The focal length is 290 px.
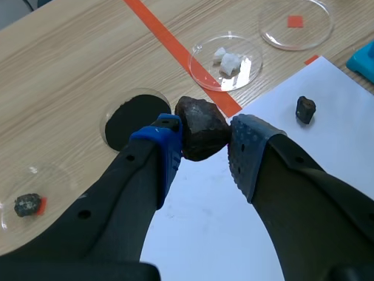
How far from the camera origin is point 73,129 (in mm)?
367

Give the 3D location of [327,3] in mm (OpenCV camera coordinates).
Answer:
(188, -182, 382)

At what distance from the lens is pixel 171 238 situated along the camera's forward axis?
0.938 feet

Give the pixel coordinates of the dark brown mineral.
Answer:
(201, 128)

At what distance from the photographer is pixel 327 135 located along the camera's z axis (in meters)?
0.303

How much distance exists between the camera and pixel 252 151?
120 mm

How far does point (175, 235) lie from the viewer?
0.939 feet

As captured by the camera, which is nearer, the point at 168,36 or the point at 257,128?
the point at 257,128

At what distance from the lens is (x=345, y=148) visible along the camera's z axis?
11.56 inches

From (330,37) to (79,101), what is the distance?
0.333 m

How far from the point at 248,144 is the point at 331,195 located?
46mm

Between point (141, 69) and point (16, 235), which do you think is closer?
point (16, 235)

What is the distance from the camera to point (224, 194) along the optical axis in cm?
29.6

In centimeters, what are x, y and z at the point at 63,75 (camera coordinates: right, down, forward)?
(-17.9, -9.5, 41.4)

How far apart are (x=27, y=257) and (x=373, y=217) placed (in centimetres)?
8.5

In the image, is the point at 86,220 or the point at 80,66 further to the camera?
the point at 80,66

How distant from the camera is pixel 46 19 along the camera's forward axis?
1.579 feet

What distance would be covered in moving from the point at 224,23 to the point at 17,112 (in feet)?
1.033
